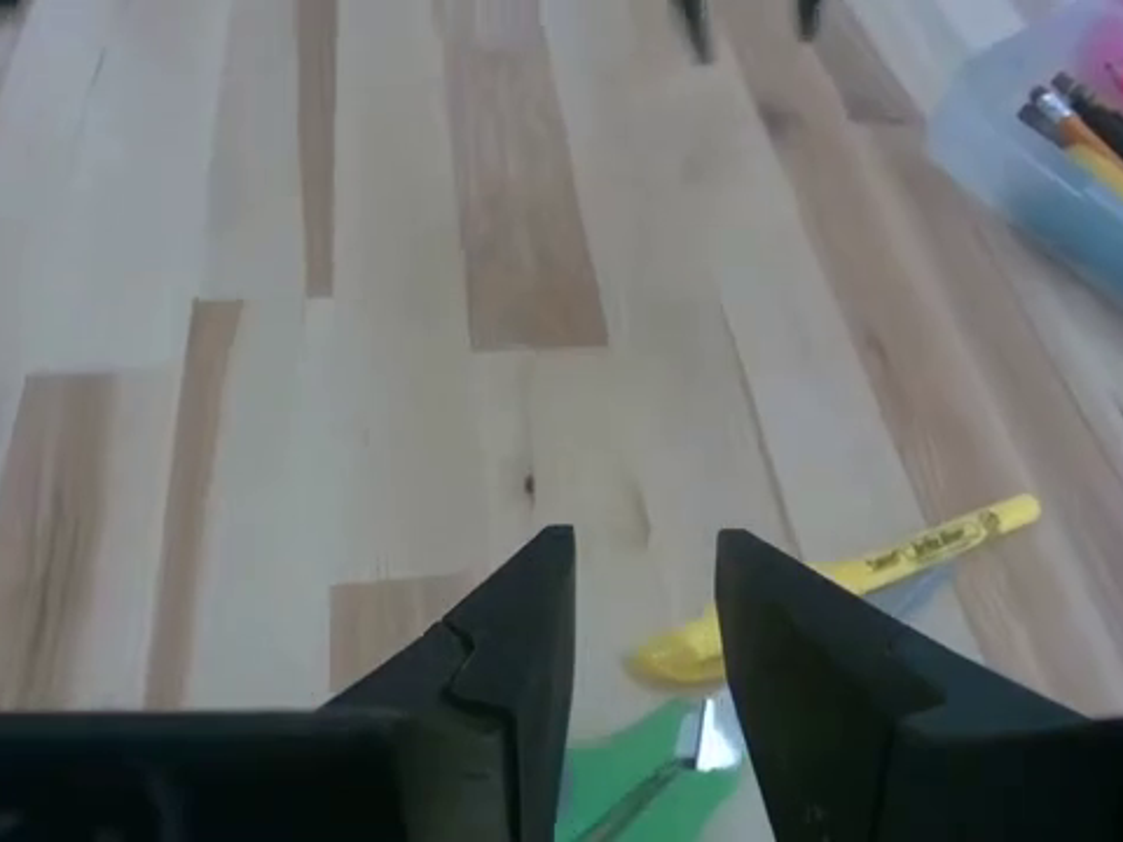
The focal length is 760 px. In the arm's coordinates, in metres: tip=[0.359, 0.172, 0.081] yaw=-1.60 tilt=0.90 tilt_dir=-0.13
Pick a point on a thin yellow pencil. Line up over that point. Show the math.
Thin yellow pencil: at (925, 555)
Going straight down, the gripper lands at: (565, 697)
Offset right in the image ≈ 0.106 m
Offset up in the image ≈ 0.042 m
Image right, in the arm's axes = (cos(yaw), sin(yaw)) = (cos(-1.60), sin(-1.60)) = (-0.029, -1.000)
Image up, in the arm's axes = (-sin(yaw), cos(yaw)) = (1.000, -0.029)
Move = offset right × image right + offset up × image up = 0.106 × (-0.029, -1.000) + 0.042 × (1.000, -0.029) = (0.039, -0.107) m
Target = tip + move = (0.359, 0.172) + (0.039, -0.107) = (0.398, 0.065) m
Distance to move = √(0.039² + (-0.107)²) = 0.114 m
Lined up already (within 0.02 m)? 0.114 ≥ 0.02, so no
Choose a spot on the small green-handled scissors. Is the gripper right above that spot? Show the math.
Small green-handled scissors: at (644, 773)
Going straight down, the gripper lands at: (565, 697)
Offset right in the image ≈ 0.019 m
Offset up in the image ≈ -0.018 m
Image right, in the arm's axes = (cos(yaw), sin(yaw)) = (cos(-1.60), sin(-1.60)) = (-0.029, -1.000)
Image up, in the arm's axes = (-sin(yaw), cos(yaw)) = (1.000, -0.029)
Move = offset right × image right + offset up × image up = 0.019 × (-0.029, -1.000) + (-0.018) × (1.000, -0.029) = (-0.019, -0.018) m
Target = tip + move = (0.359, 0.172) + (-0.019, -0.018) = (0.340, 0.154) m
Distance to move = √((-0.019)² + (-0.018)²) = 0.026 m
Lined up (within 0.02 m)? 0.026 ≥ 0.02, so no
